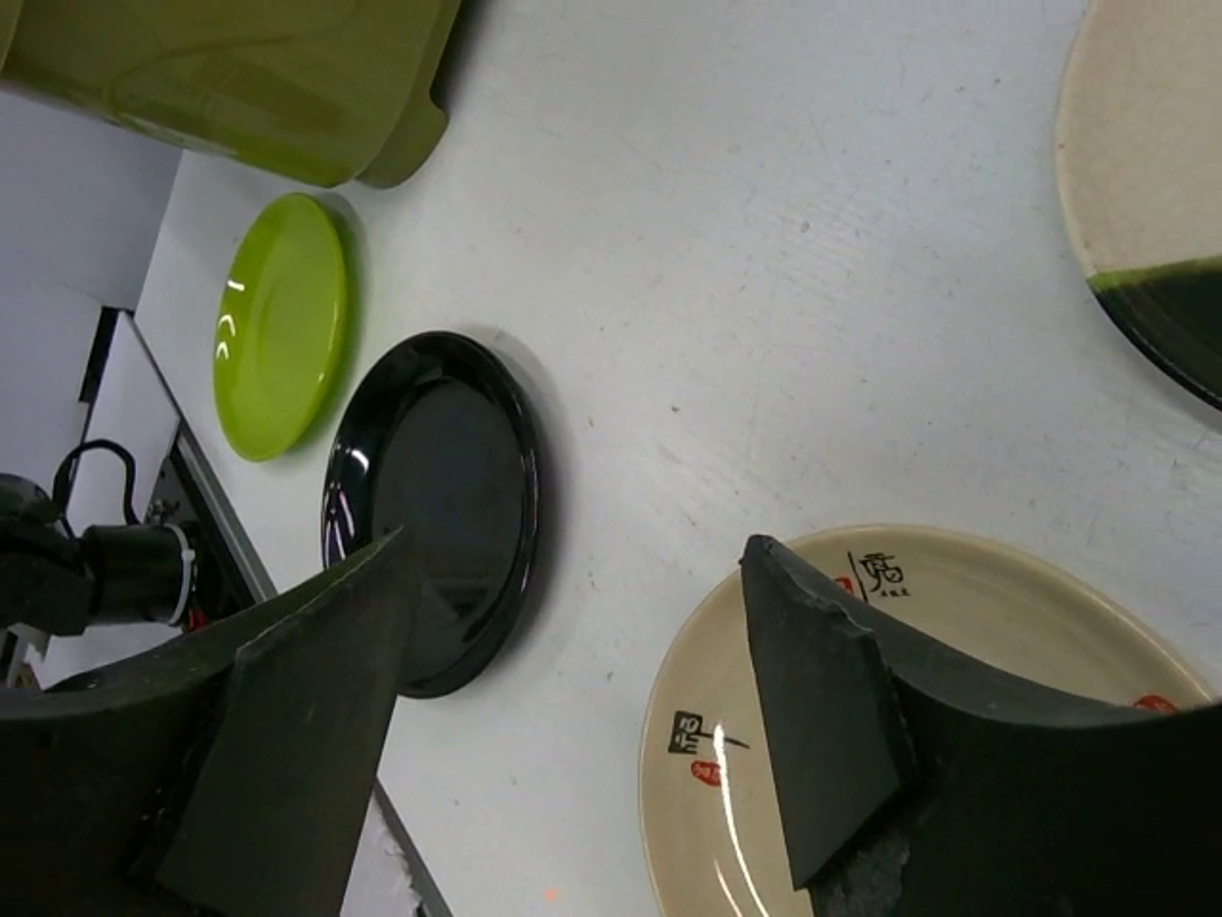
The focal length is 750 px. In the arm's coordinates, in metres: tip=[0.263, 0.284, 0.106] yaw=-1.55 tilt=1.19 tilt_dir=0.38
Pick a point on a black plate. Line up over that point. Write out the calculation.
Black plate: pixel (434, 453)
Where the gripper would land: (794, 567)
Offset right in the picture ≈ -0.163 m
Offset up in the picture ≈ 0.052 m
Picture right, in the arm's axes = (cos(yaw), sin(yaw)) = (cos(-1.55), sin(-1.55)) = (0.021, -1.000)
Picture up, in the arm's axes = (-sin(yaw), cos(yaw)) = (1.000, 0.021)
Move = offset right * picture right + offset up * picture up = -0.163 * (0.021, -1.000) + 0.052 * (1.000, 0.021) = (0.049, 0.164) m
Goal = tip + move = (0.263, 0.284) + (0.049, 0.164) = (0.312, 0.448) m
Length of the move = sqrt(0.049^2 + 0.164^2) = 0.171 m
Lined up already (within 0.02 m)? 0.171 >= 0.02, so no
